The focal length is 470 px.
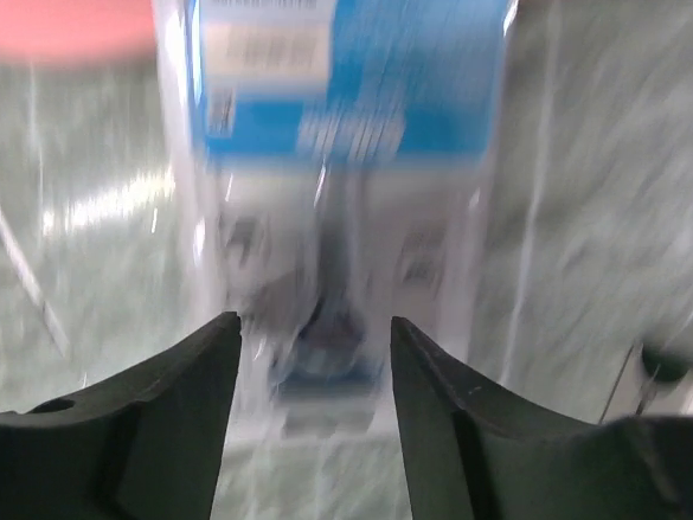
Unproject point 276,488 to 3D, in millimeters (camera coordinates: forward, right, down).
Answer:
(196, -30, 99)

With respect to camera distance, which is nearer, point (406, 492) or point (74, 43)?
point (74, 43)

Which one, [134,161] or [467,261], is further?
[467,261]

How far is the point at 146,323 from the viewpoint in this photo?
17.5 cm

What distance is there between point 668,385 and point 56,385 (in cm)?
23.8

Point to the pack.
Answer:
(341,161)

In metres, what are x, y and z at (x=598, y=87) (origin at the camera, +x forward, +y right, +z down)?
(0.178, 0.095, -0.065)

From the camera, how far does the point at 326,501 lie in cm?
20.0

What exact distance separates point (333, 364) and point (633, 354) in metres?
0.130

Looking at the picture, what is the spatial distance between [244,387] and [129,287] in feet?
0.195

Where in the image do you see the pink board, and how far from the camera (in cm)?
[52,19], 12.7 cm

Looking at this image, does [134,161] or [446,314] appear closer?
[134,161]

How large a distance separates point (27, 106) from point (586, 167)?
206 mm

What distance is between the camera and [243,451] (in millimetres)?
191

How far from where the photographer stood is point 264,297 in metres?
0.179

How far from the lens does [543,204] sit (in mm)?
184

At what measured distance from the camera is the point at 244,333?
181 millimetres

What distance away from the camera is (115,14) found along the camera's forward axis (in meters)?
0.127

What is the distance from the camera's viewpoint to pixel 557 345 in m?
0.198
